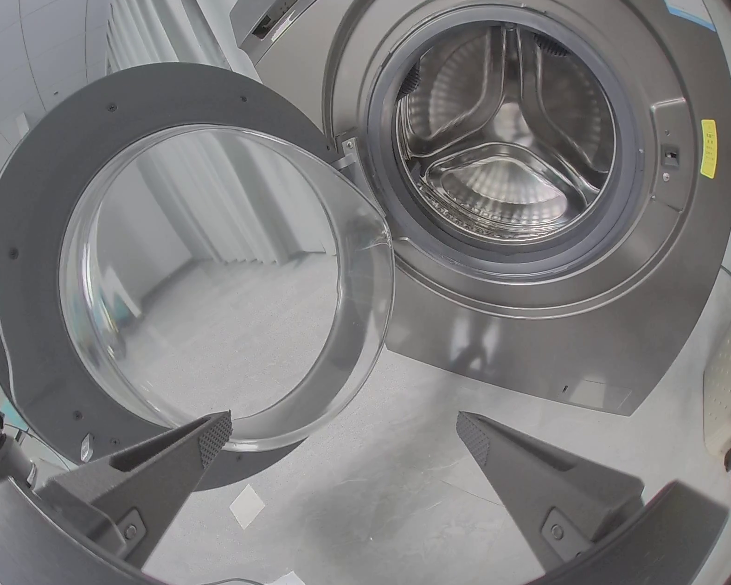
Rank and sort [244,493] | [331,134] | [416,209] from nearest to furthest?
[331,134], [416,209], [244,493]

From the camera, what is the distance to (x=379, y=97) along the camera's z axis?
24.3 cm

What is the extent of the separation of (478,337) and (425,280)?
0.142 metres

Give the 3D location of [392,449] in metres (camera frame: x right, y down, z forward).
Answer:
(0.064, 0.331, 0.458)

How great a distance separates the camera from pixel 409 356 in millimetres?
604

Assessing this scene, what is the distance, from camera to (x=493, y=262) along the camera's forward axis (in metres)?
0.313

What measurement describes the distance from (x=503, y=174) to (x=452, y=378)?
0.473 m

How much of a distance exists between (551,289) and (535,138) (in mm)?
323

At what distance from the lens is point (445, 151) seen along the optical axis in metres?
0.510

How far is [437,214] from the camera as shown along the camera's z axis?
39.3cm

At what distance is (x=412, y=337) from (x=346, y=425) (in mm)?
265

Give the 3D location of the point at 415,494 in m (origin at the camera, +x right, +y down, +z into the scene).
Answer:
(0.103, 0.376, 0.370)

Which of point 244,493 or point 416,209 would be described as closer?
point 416,209

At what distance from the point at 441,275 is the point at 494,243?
96mm

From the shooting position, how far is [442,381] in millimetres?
550

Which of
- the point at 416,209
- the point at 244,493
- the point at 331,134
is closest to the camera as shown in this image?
the point at 331,134

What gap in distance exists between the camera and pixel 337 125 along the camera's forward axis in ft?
1.004

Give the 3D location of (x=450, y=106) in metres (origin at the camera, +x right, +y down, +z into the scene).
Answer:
(0.190, -0.395, 0.430)

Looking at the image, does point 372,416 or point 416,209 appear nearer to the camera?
point 416,209

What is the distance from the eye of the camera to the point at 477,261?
0.329 meters

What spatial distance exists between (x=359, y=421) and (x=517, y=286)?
44.9 centimetres

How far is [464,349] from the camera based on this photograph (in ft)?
1.502

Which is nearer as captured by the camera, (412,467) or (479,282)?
(479,282)
